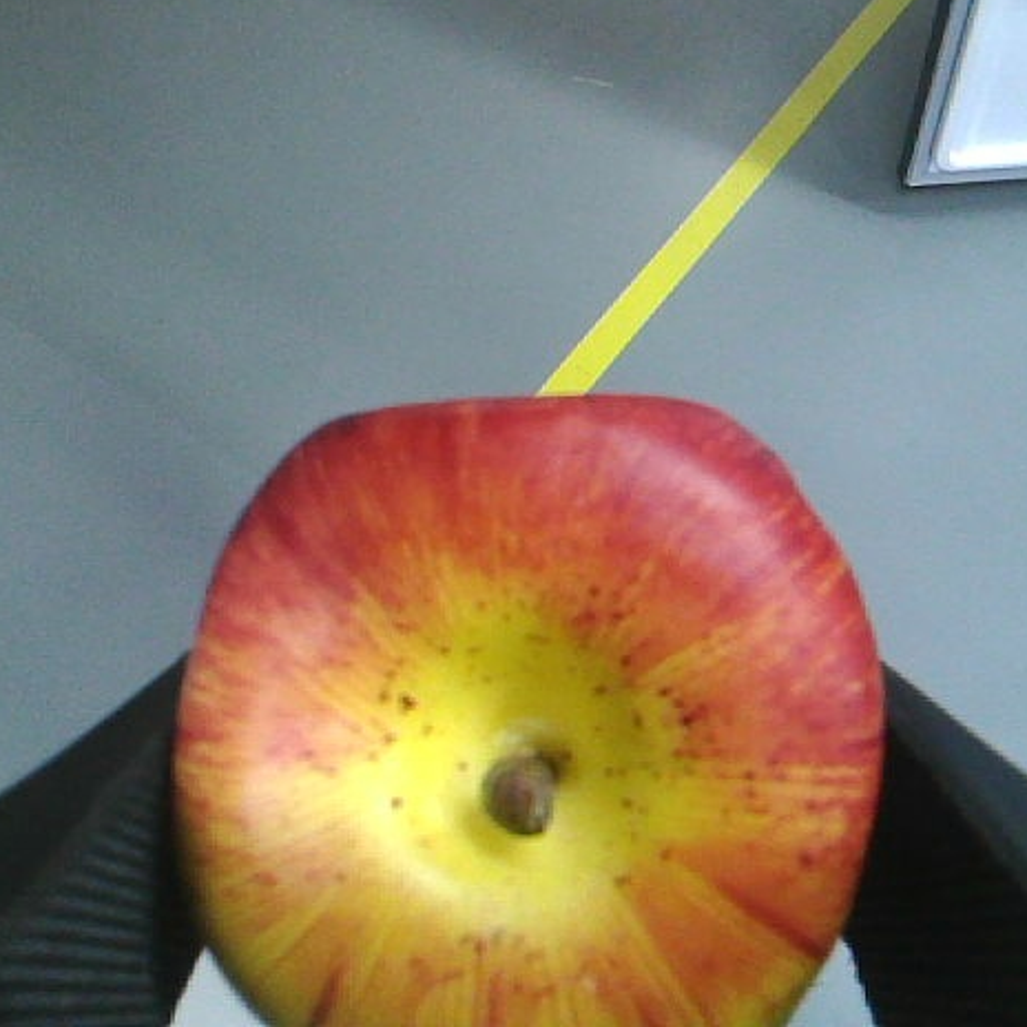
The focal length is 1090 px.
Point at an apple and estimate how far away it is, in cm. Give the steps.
Location: (530, 740)
Endpoints: (180, 711), (882, 711)
Size in pixels = 882 - 180 = 702 px
Actual size ~ 6.5 cm
Depth = focal length * actual size / size in pixels = 1090 * 6.5 / 702 = 10.1 cm
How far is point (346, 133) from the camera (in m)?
1.693
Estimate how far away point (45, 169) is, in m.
1.725
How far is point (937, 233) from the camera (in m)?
1.464
